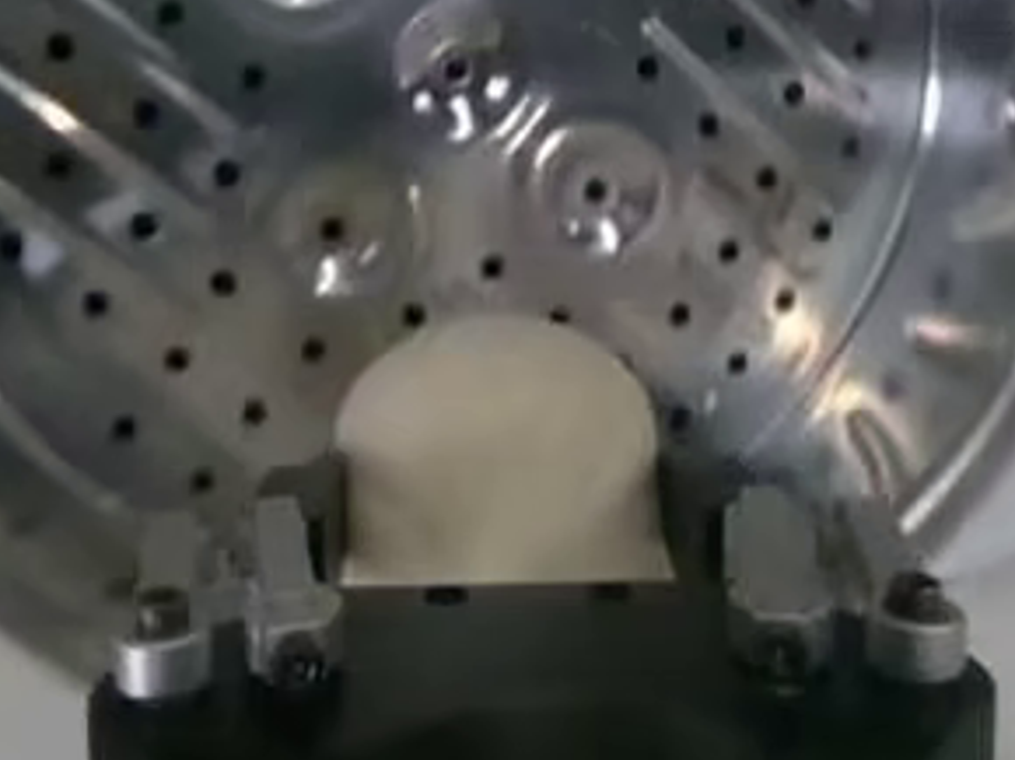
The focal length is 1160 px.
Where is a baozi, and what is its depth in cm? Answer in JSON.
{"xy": [495, 453], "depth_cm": 22.6}
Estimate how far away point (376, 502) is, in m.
0.226
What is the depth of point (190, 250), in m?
0.291
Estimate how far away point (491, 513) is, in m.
0.222
